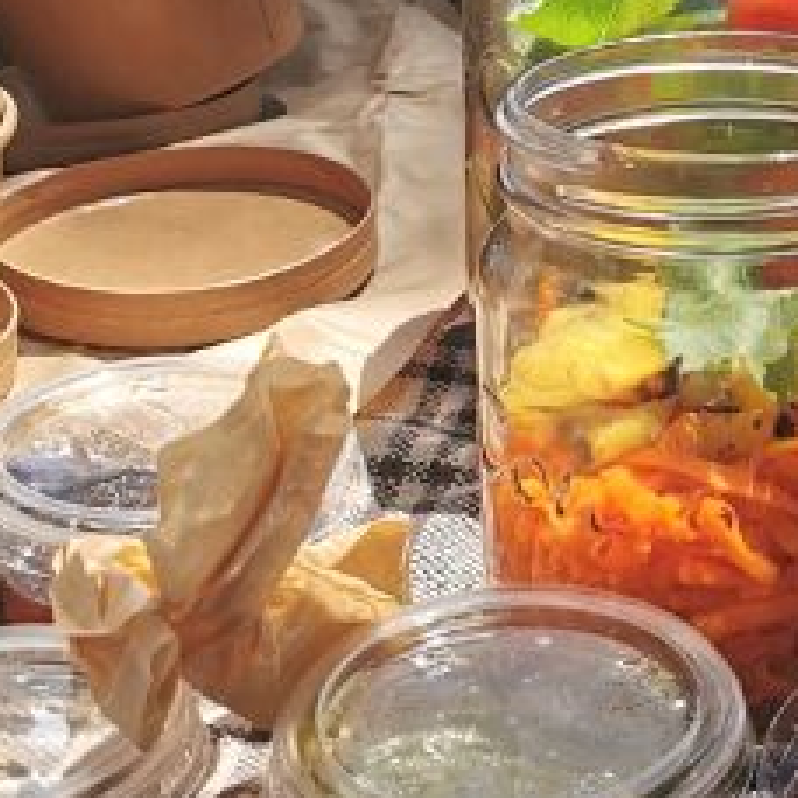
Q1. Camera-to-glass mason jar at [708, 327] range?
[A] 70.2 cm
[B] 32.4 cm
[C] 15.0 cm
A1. A

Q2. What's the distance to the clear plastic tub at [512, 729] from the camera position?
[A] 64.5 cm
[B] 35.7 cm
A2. A

